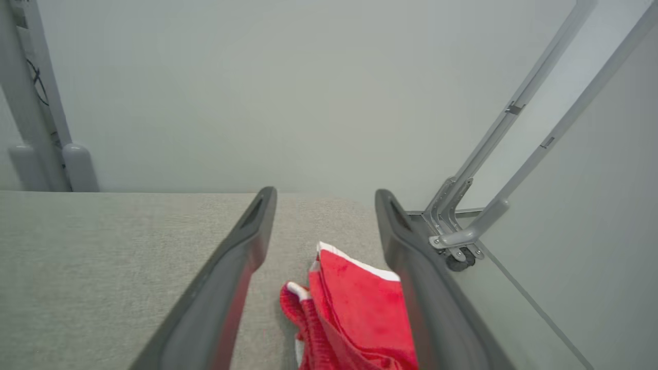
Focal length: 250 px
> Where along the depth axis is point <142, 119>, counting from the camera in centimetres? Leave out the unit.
44.9
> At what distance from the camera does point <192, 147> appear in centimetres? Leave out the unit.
50.3
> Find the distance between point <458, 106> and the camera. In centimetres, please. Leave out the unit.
62.3
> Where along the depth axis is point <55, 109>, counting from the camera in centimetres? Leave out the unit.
40.0
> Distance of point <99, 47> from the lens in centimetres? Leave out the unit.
37.1
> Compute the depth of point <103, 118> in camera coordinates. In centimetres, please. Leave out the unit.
42.9
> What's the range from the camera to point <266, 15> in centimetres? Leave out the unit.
41.0
